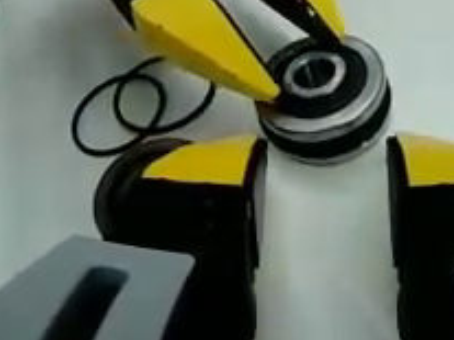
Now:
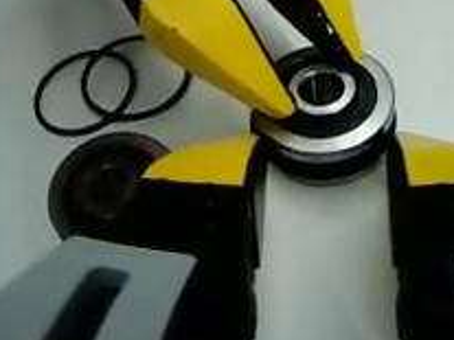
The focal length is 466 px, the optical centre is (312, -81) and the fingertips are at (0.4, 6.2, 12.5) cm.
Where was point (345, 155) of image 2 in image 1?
[340, 130]
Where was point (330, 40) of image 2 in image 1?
[314, 24]
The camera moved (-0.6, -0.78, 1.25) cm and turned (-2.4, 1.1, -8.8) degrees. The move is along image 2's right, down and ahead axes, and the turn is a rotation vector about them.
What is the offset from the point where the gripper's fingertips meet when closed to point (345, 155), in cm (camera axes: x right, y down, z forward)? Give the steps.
Match in image 1: (340, 130)
Lens distortion: too large to triangulate
Estimated depth ~ 11.6 cm
Right of the camera ~ 0.9 cm
Down from the camera ~ 6.5 cm
From the fingertips = (right, down, depth) - fingertips = (0.9, 6.5, 11.6) - (0.4, 6.2, 12.5) = (0.5, 0.3, -0.9) cm
If I closed now, would that point be between the fingertips? yes
